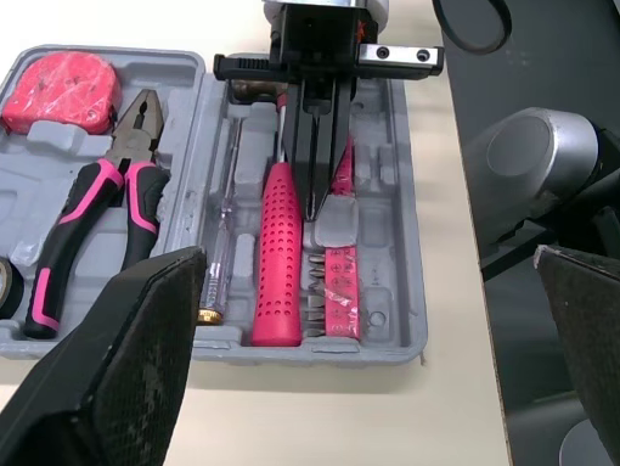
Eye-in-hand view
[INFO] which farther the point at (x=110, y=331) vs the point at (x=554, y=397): The point at (x=554, y=397).
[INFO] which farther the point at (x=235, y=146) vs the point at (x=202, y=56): The point at (x=202, y=56).
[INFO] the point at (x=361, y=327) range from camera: 24cm.
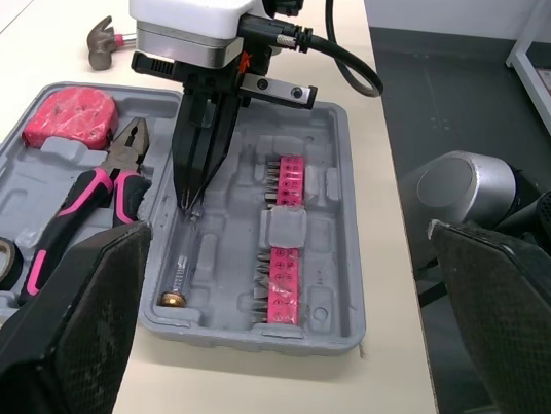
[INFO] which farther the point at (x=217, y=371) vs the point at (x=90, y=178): The point at (x=90, y=178).
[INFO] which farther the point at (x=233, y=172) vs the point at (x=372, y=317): The point at (x=233, y=172).
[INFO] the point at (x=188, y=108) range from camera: 23cm.
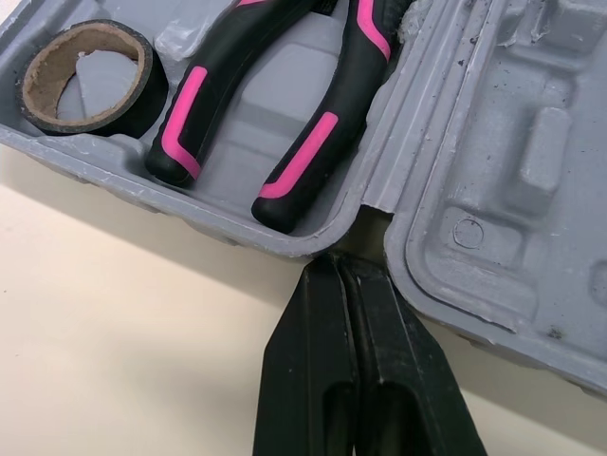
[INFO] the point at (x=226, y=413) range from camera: 9cm.
